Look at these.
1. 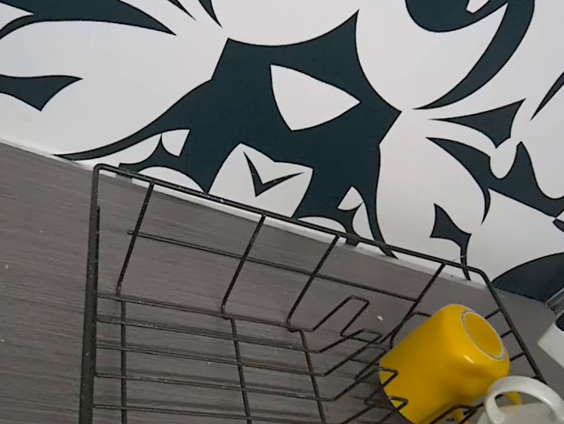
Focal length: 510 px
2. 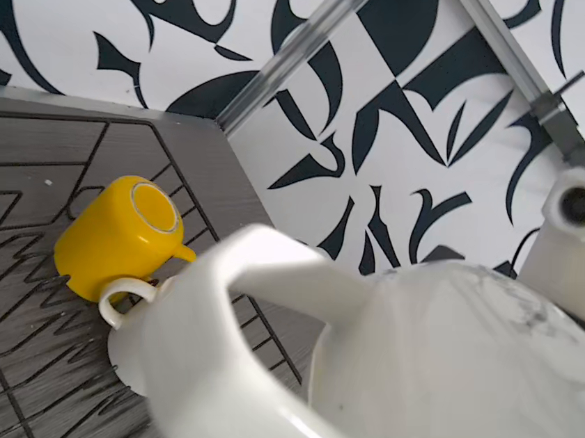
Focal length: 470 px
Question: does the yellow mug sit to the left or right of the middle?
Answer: left

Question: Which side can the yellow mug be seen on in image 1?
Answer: right

